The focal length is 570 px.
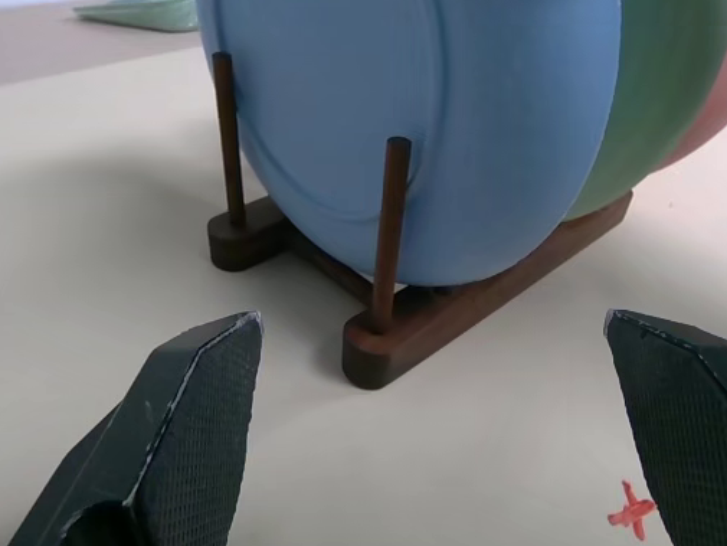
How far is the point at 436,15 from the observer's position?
0.470 ft

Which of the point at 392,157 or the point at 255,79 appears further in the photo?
the point at 255,79

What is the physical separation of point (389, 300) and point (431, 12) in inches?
3.92

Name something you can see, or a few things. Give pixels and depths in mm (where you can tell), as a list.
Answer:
- blue plate [398,94]: 169 mm
- wooden dish rack [412,329]: 219 mm
- green plate [665,64]

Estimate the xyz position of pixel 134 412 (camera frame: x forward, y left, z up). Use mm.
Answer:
(66, 26, -16)

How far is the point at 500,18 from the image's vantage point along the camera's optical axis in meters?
0.14

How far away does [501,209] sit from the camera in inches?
6.66

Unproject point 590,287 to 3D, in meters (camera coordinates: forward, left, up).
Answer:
(0.279, -0.114, -0.007)

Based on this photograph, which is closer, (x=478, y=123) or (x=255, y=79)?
(x=478, y=123)

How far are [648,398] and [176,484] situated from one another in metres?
0.07

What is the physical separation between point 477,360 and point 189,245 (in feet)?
0.48

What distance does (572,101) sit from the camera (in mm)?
147

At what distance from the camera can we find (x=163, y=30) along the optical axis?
56.7cm

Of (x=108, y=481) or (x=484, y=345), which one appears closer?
(x=108, y=481)

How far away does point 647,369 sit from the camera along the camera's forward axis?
0.281 feet

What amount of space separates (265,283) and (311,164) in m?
0.07

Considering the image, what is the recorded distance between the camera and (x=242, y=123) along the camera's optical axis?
0.799ft

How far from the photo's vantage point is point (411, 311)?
22.7cm
